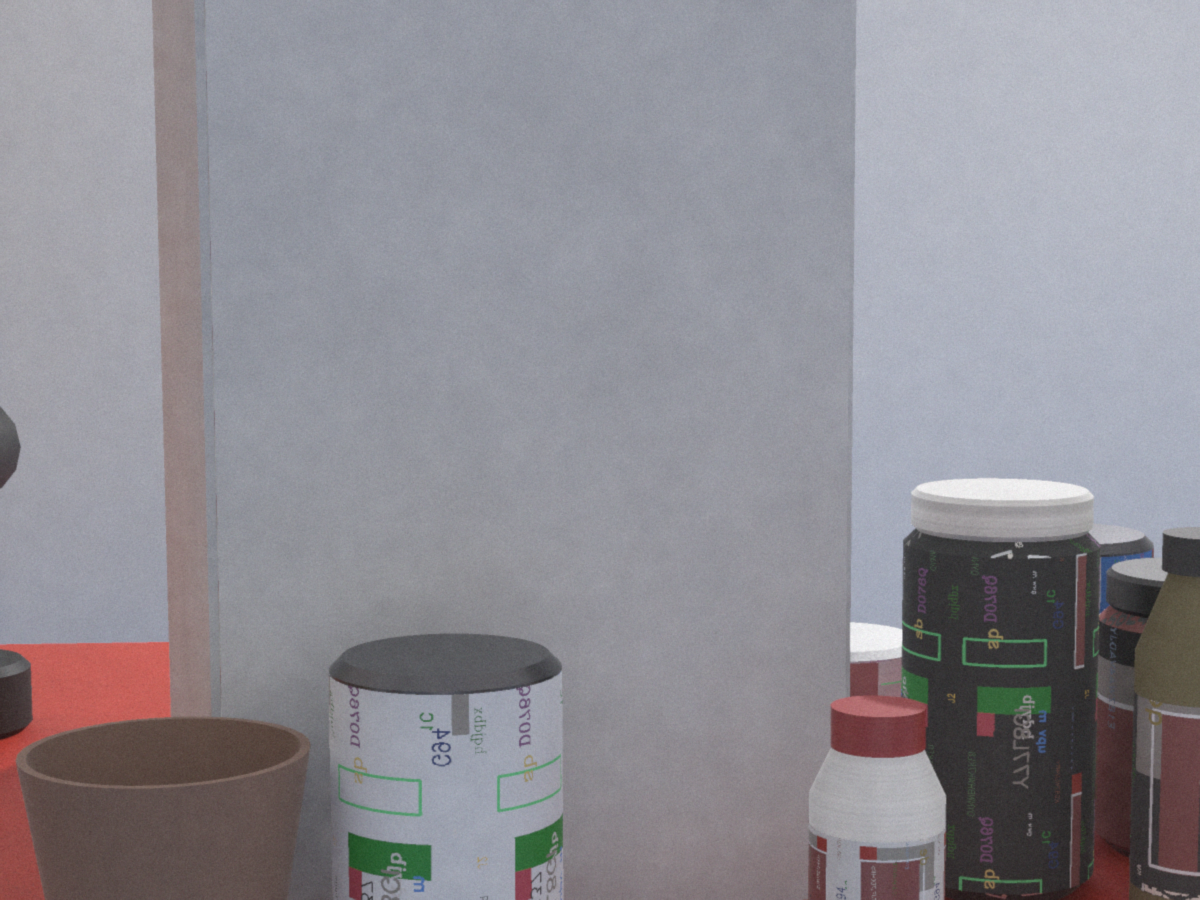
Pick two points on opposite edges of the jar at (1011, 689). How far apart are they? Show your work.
True size: about 7.0 cm
Endpoints: (901, 688), (1097, 690)
Size in pixels = sqrt((1097 - 901)^2 + (690 - 688)^2) = 196 px
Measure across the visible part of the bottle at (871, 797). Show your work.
True size: about 4.2 cm
Endpoints: (809, 797), (945, 797)
Size in pixels = 945 - 809 = 136 px
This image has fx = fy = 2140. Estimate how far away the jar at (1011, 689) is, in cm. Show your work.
Distance from the camera = focal length * true size / size in pixels = 2140 * 7.0 / 196 = 76.4 cm
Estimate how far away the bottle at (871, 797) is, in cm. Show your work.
Distance from the camera = focal length * true size / size in pixels = 2140 * 4.2 / 136 = 66.1 cm
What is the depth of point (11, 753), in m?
0.996
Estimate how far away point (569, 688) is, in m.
0.747
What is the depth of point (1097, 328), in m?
4.069
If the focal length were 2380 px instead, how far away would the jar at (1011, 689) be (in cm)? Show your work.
Distance from the camera = focal length * true size / size in pixels = 2380 * 7.0 / 196 = 85.0 cm
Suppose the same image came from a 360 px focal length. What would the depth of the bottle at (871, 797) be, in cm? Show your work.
Distance from the camera = focal length * true size / size in pixels = 360 * 4.2 / 136 = 11.1 cm
